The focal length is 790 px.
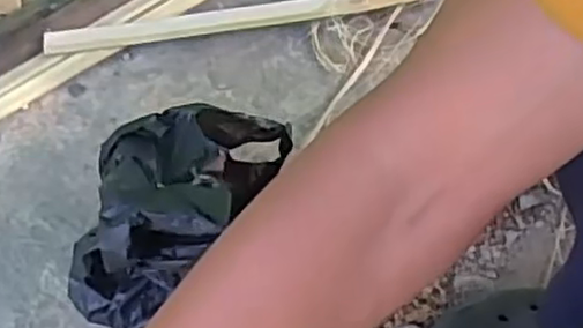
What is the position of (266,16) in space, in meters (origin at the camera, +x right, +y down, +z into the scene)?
(-0.026, -0.154, 0.829)

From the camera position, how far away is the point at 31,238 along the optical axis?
733 mm

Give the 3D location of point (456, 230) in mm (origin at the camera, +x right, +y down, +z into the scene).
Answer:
(62, 25, 292)

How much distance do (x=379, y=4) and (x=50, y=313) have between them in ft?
1.47

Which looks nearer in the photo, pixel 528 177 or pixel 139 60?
pixel 528 177

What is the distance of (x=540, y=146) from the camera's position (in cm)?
25.9

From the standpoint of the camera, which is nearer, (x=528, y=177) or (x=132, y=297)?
(x=528, y=177)

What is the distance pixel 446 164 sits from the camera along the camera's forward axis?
27.0 centimetres

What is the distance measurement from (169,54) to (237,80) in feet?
0.26

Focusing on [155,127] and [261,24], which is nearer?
[155,127]

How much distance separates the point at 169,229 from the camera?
1.837ft

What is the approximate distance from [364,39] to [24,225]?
0.38 m

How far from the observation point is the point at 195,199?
584 mm

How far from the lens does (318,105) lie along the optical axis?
792 millimetres

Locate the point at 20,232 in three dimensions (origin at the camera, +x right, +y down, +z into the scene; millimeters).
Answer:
(-252, 64, 737)

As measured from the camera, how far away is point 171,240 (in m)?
0.57

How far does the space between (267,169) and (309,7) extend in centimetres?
23.9

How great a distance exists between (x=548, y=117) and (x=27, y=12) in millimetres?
737

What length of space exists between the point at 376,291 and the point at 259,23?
0.57m

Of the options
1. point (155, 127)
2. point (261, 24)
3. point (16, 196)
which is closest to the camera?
point (155, 127)

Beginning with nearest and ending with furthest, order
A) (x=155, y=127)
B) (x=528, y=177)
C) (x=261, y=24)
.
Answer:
(x=528, y=177), (x=155, y=127), (x=261, y=24)

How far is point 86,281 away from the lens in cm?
63.5

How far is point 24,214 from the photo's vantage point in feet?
2.44
